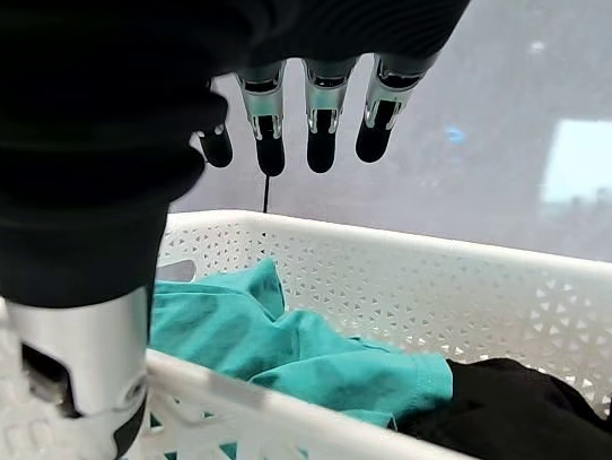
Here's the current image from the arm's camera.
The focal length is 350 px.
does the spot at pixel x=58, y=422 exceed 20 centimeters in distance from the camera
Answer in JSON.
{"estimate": false}
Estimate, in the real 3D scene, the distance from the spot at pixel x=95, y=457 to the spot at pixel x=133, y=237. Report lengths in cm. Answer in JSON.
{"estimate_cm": 6.1}
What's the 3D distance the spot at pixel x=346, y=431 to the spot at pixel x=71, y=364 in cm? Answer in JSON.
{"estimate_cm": 5.8}
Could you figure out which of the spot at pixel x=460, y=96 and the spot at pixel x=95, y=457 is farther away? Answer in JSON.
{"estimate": "spot at pixel x=460, y=96"}
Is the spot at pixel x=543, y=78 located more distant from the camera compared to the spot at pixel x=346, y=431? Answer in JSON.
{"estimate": true}
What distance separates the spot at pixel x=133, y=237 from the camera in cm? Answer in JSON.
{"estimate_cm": 5.8}
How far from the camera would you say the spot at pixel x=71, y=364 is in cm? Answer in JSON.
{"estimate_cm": 6.3}
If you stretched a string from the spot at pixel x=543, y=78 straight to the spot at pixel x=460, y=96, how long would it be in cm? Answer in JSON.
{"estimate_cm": 9.5}
